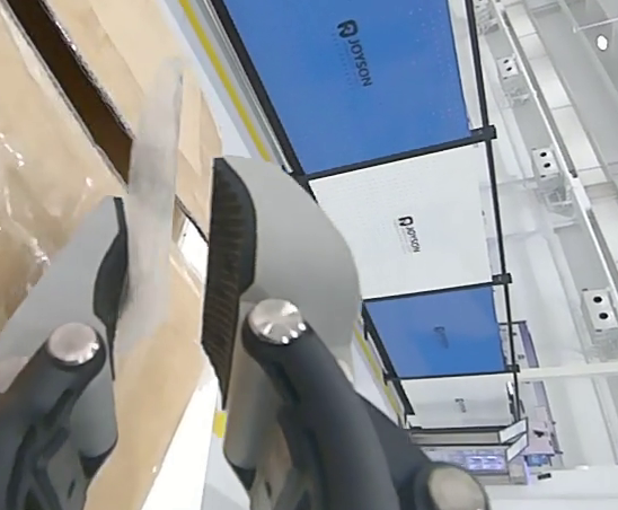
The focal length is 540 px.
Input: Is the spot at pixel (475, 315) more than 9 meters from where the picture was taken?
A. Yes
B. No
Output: B.
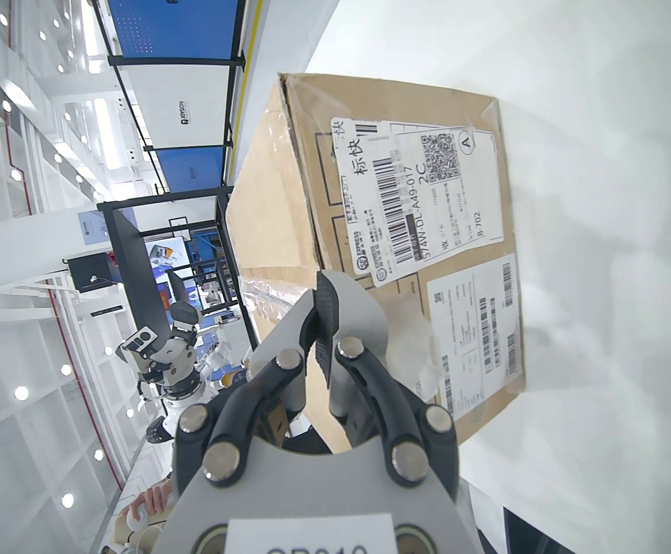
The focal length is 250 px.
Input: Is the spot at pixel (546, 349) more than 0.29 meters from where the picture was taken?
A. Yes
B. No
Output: B.
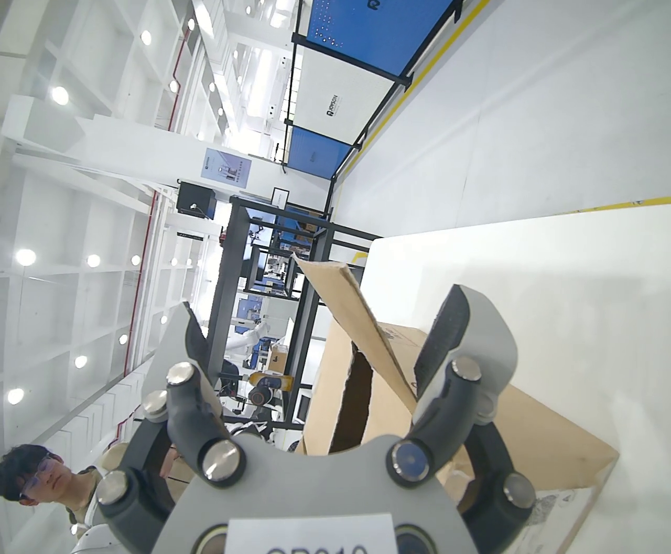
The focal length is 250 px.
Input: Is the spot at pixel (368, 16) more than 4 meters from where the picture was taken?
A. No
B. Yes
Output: A.
